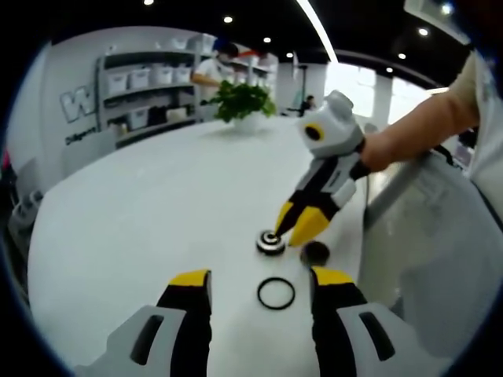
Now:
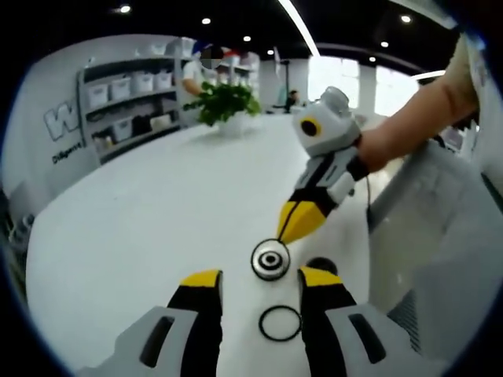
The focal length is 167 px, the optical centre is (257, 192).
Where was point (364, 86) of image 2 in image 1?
[379, 96]
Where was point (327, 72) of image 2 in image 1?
[343, 79]
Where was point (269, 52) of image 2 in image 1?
[288, 55]
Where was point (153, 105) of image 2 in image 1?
[170, 97]
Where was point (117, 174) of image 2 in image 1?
[133, 159]
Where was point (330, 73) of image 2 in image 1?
[347, 80]
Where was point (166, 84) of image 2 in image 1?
[184, 78]
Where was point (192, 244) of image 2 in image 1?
[203, 221]
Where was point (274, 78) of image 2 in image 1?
[291, 81]
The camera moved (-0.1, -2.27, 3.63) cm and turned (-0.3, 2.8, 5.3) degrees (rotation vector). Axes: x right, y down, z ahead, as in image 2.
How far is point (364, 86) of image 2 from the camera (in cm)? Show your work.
Match in image 1: (379, 96)
Lens distortion: too large to triangulate
Depth ≈ 347.0 cm
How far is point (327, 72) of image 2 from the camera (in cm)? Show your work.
Match in image 1: (343, 79)
Lens distortion: too large to triangulate
Depth ≈ 376.5 cm
